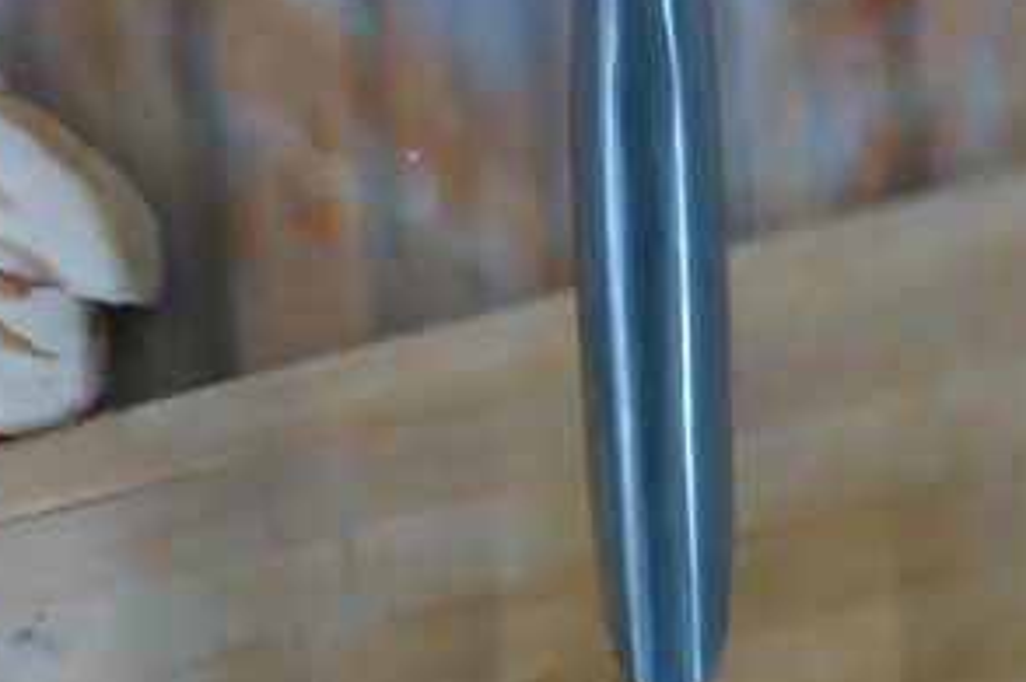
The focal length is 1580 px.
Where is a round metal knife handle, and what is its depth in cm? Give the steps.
Pixel: (642, 75)
Opposite edges: (579, 292), (726, 287)
Apparent span = sqrt((726 - 579)^2 + (292 - 287)^2) = 147 px
Actual span ≈ 1.5 cm
Depth = focal length * actual span / apparent span = 1580 * 1.5 / 147 = 16.1 cm
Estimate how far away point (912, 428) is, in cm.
33.5
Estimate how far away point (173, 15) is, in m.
0.37
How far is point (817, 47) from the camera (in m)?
0.35
